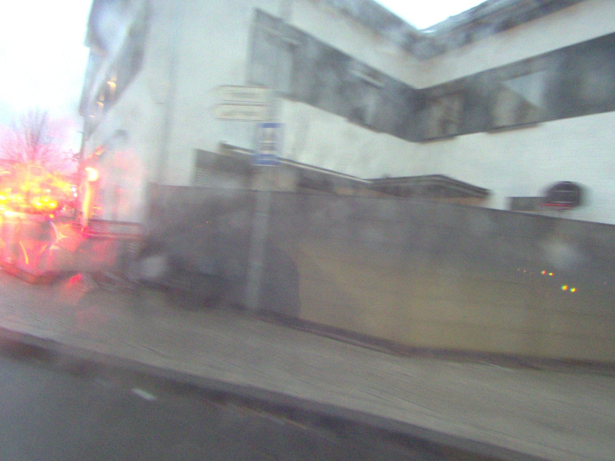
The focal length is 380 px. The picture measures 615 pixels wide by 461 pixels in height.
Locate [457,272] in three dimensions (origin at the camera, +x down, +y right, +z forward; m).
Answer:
(0.52, 1.95, 4.83)

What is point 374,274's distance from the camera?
5.08 metres

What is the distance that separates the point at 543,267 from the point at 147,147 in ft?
24.0

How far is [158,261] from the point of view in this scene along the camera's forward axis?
7.44 meters

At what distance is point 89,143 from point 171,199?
1351cm

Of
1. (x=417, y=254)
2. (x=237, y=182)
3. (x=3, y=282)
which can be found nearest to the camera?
(x=417, y=254)

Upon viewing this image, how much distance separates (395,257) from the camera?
4972mm

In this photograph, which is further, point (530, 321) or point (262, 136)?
point (262, 136)

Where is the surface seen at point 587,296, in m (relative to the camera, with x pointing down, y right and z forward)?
(0.86, 3.82, 4.95)

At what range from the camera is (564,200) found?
7.85 metres

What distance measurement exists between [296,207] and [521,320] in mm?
3488

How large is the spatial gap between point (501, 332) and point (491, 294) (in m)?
0.50

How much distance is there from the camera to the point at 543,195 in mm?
8724

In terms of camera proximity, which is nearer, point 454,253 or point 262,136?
point 454,253

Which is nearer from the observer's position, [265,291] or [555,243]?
[555,243]

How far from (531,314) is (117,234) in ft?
22.7

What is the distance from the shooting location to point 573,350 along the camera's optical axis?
16.1ft

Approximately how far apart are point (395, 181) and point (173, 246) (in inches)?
217

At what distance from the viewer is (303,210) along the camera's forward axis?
5.75m

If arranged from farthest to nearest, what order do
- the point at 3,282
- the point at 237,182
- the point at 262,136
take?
the point at 237,182
the point at 3,282
the point at 262,136

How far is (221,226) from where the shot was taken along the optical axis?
6640 mm

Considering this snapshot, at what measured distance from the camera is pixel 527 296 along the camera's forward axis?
4911mm

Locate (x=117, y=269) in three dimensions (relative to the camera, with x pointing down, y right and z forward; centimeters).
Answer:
(71, -359, 738)
